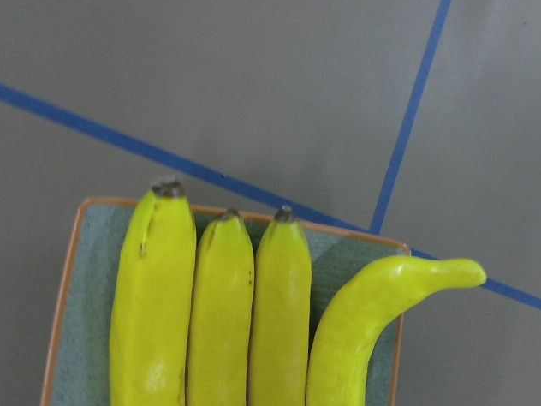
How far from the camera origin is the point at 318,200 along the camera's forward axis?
317 mm

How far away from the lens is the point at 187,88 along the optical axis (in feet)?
0.950

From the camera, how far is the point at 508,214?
1.223ft

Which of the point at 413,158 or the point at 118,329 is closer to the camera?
the point at 118,329

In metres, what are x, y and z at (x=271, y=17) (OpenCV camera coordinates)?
(0.001, -0.144, 0.309)

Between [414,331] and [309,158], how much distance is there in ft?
0.569

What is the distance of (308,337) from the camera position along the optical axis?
0.244 meters

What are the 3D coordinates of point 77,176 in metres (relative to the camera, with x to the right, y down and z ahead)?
(-0.129, -0.018, 0.267)

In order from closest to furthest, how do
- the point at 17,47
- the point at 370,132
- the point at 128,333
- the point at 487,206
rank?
the point at 128,333 → the point at 17,47 → the point at 370,132 → the point at 487,206

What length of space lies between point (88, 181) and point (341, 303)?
0.185m

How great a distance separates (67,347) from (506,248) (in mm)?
368

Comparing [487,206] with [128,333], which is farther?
[487,206]

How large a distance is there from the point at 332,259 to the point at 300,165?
0.290 ft

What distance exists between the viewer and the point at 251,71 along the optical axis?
304mm

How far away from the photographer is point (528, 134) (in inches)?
15.08

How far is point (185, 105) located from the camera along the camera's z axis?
0.289 meters

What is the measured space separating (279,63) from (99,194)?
165 millimetres

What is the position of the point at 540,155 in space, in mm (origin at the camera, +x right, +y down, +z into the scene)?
(265, -47, 387)

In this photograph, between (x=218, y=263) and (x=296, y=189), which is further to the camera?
(x=296, y=189)

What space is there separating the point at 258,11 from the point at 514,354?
0.381 metres

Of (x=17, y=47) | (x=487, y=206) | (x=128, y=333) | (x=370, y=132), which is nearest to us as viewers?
(x=128, y=333)

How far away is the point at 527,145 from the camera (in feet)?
1.254

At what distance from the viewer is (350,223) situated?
0.325 m
